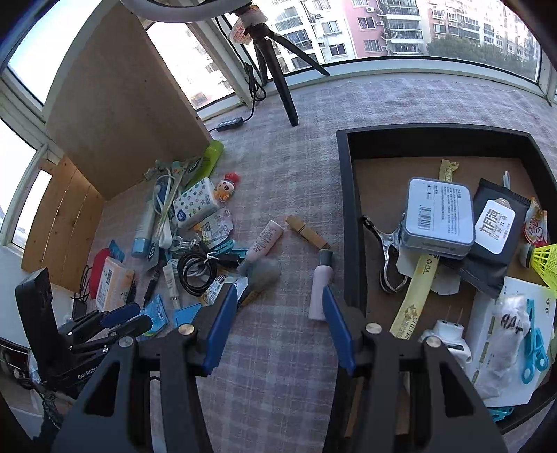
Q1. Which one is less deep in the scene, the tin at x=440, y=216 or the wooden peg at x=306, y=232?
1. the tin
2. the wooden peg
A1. 1

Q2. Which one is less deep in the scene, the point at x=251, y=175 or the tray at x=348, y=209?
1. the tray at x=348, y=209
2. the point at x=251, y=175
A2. 1

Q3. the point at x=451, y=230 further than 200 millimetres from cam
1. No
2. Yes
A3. 1

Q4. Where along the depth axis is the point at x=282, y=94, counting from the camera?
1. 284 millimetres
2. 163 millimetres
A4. 1

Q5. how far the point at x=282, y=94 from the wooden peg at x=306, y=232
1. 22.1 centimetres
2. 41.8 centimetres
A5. 1

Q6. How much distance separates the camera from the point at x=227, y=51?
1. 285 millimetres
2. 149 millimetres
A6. 1

